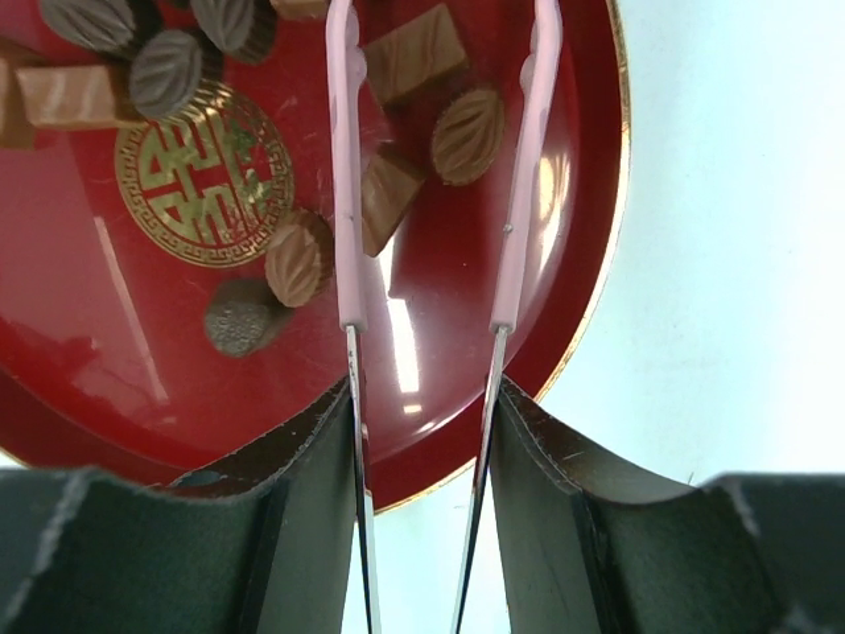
Sliding the brown chunk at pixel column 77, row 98 straight sideways out of the frame, which way is the longer trip, left or right?
[1] left
[2] right
=> [2] right
From the wrist camera's view, if the gripper slides right, is it moving toward or away from the brown chunk?
[1] away from
[2] toward
=> [1] away from
